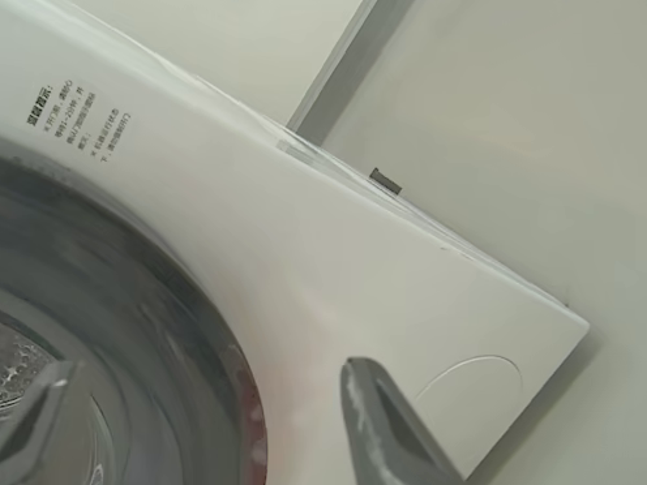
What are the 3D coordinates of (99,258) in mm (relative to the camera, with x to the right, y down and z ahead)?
(-123, 8, 346)

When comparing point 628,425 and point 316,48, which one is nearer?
point 628,425

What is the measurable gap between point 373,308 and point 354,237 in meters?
0.059

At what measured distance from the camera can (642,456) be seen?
51.0 cm

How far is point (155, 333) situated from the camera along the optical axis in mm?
372

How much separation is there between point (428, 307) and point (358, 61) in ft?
2.508

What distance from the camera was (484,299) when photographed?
19.84 inches

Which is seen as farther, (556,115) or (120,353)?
(556,115)

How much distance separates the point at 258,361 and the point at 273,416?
5.1cm

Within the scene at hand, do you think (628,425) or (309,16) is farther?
(309,16)

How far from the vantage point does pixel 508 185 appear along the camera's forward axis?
2.566 ft

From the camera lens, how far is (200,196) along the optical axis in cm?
38.8

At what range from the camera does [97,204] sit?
0.335 meters

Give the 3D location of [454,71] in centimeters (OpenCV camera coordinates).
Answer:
(17.6, -23.0, 97.4)

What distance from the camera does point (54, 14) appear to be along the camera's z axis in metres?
0.332

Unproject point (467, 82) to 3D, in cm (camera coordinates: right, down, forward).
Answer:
(18.6, -20.5, 93.2)

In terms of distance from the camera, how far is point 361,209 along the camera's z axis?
0.434m

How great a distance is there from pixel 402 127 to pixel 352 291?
0.616 m

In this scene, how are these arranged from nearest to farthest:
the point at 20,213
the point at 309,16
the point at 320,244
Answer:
the point at 20,213 → the point at 320,244 → the point at 309,16

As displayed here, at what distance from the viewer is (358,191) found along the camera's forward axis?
433 mm

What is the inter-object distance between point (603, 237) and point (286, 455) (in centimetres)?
36.2

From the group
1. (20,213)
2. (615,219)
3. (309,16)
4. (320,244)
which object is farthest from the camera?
(309,16)
